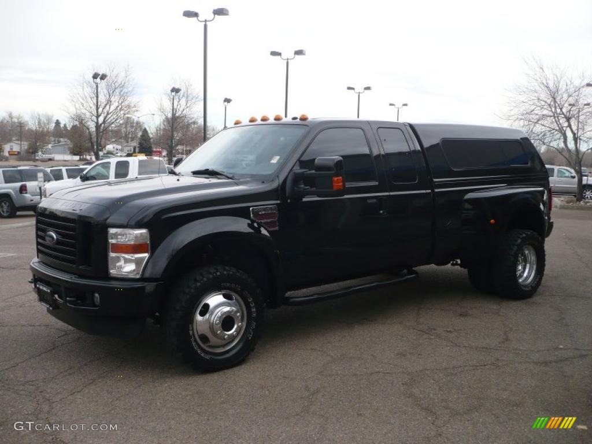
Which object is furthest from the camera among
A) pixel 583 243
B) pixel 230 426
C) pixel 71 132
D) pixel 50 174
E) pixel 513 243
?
pixel 71 132

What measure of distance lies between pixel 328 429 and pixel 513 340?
2.52 meters

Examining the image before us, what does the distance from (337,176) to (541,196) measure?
3614mm

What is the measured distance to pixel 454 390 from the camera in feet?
14.1

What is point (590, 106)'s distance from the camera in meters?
23.0

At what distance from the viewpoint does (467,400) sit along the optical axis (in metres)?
4.12

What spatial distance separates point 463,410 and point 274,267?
182 cm

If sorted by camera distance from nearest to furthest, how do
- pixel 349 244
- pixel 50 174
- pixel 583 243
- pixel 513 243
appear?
pixel 349 244 → pixel 513 243 → pixel 583 243 → pixel 50 174

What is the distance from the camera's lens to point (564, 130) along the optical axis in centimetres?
2364

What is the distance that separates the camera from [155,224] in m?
4.27

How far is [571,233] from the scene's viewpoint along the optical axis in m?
14.3

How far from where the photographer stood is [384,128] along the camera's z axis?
5973 mm

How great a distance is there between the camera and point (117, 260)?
13.9 feet

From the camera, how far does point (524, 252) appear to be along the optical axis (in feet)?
23.4

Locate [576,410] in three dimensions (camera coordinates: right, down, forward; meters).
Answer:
(1.85, 1.24, 3.99)

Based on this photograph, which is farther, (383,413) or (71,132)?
(71,132)

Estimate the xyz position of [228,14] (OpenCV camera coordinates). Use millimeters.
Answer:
(-2224, -6786, 19812)

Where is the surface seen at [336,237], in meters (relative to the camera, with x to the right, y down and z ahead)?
(0.36, 0.13, 5.32)

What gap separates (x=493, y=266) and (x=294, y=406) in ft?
12.3

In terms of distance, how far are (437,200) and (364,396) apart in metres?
2.64

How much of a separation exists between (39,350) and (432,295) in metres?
4.42

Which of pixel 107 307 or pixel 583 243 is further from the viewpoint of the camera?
pixel 583 243

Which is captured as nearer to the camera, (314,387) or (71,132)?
(314,387)
